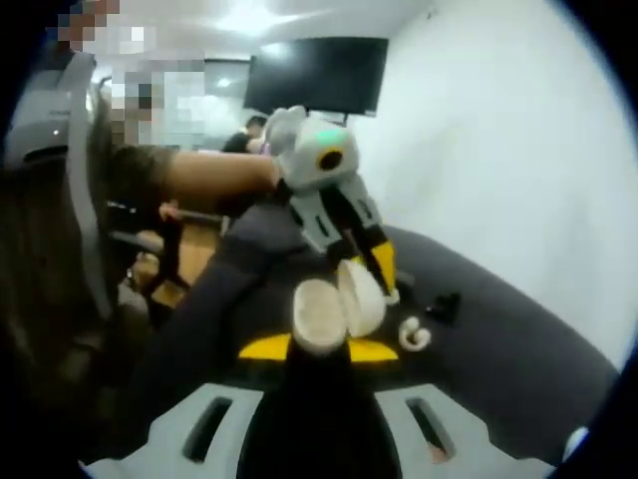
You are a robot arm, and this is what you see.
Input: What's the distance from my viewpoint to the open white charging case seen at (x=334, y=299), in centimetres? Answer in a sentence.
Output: The z-distance from the camera to the open white charging case seen at (x=334, y=299) is 12.6 centimetres.
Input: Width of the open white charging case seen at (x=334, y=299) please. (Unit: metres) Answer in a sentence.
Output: The open white charging case seen at (x=334, y=299) is roughly 0.050 metres across.
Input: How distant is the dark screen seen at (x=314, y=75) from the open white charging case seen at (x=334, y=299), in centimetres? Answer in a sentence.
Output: The distance separating the open white charging case seen at (x=334, y=299) and the dark screen seen at (x=314, y=75) is roughly 85.2 centimetres.
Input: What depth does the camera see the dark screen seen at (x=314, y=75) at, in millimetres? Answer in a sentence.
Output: The z-distance from the camera to the dark screen seen at (x=314, y=75) is 639 millimetres.
